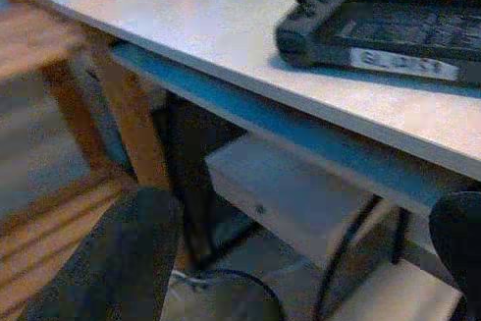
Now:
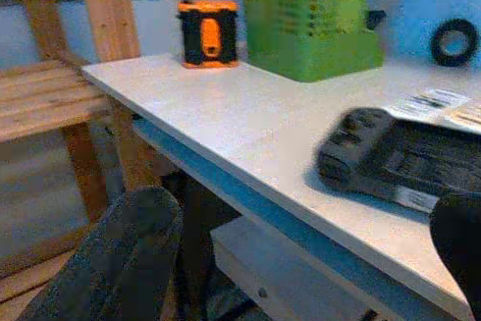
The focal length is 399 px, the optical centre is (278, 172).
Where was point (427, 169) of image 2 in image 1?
[379, 31]
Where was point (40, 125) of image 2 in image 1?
[19, 63]
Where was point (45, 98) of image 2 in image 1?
[18, 40]
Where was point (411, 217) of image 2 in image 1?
[372, 79]
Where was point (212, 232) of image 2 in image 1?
[207, 157]
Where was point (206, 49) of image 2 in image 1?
out of view
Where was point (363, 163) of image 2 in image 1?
[317, 32]
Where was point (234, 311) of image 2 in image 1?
[239, 235]
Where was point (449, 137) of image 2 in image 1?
[402, 4]
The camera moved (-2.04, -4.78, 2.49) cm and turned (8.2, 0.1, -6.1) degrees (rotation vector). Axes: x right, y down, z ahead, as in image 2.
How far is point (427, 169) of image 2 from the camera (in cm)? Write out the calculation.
Match in image 1: (379, 31)
Lens distortion: small
With the camera's turn undone = (379, 31) rotated by (-8.2, -0.1, 6.1) degrees = (385, 103)
Parallax in y = 103 - 169 = -66 px
Pixels from centre = 103 - 172 = -69 px
Depth = (focal length * move down - pixels from centre * move ahead) / parallax = (399 * (-4.78) - (-69) * 2.49) / (-66) = (-1907.22 - (-171.81)) / (-66) = -1735.41 / (-66) = 26.3 cm
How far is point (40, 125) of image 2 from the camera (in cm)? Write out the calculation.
Match in image 1: (19, 63)
Lens distortion: small
With the camera's turn undone = (19, 63) rotated by (-8.2, -0.1, 6.1) degrees = (36, 96)
Parallax in y = 96 - 125 = -29 px
Pixels from centre = 96 - 172 = -76 px
Depth = (focal length * move down - pixels from centre * move ahead) / parallax = (399 * (-4.78) - (-76) * 2.49) / (-29) = (-1907.22 - (-189.24)) / (-29) = -1717.98 / (-29) = 59.2 cm
